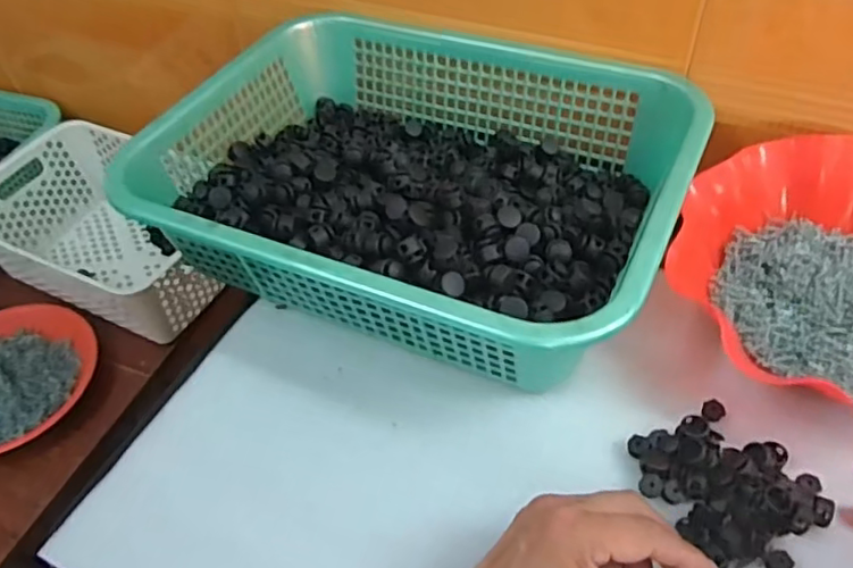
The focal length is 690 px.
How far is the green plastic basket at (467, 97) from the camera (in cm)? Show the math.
Edge pixels: (132, 137), (639, 308)
True size ≈ 41.5 cm
Size in pixels = √((639 - 132)² + (308 - 137)²) = 535 px
Depth = focal length · true size / size in pixels = 690 · 41.5 / 535 = 53.5 cm
